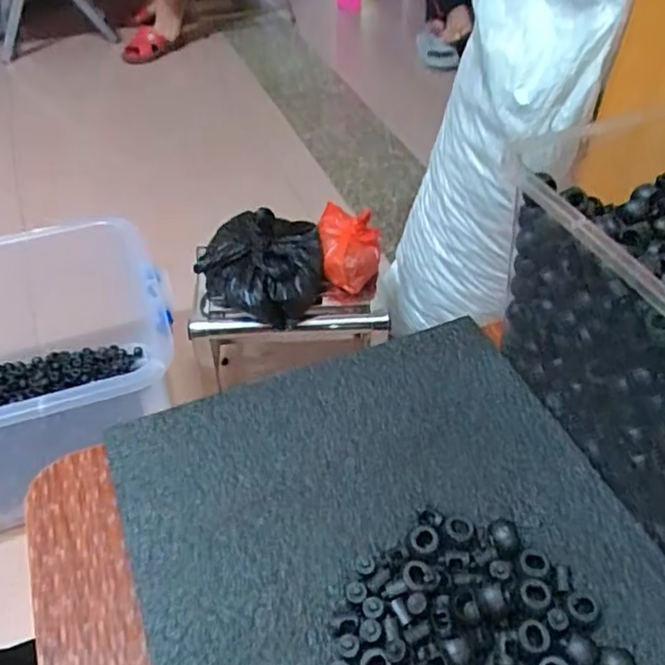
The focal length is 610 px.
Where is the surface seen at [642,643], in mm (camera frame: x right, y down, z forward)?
(141, 141, 277)

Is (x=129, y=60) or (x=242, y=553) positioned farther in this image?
(x=129, y=60)

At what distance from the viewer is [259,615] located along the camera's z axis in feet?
0.936

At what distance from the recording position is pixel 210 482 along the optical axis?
33.0cm

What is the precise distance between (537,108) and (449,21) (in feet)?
5.152

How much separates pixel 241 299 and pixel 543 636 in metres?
0.666

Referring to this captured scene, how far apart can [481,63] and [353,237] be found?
0.312m

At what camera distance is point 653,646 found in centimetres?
27.7

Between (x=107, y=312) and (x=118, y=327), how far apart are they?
3.9 cm

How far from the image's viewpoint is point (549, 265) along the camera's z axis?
32.1 centimetres

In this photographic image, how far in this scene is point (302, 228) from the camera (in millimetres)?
961

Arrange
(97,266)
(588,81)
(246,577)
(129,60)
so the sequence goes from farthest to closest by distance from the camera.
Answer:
(129,60) → (97,266) → (588,81) → (246,577)

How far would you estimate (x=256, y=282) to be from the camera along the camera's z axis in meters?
0.845

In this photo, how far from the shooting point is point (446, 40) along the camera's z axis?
2.018 metres

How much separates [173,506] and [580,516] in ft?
0.702

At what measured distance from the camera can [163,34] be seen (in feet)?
6.738

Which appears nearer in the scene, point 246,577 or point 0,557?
point 246,577

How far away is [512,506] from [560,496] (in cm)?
2.8

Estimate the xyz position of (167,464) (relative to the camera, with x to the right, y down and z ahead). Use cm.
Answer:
(-9.1, 7.3, 33.8)

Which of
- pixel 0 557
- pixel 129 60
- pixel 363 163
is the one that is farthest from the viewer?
pixel 129 60

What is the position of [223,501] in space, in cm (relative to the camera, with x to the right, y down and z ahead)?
(-5.7, 8.9, 32.2)

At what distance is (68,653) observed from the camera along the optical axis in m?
0.281

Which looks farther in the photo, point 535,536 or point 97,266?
point 97,266
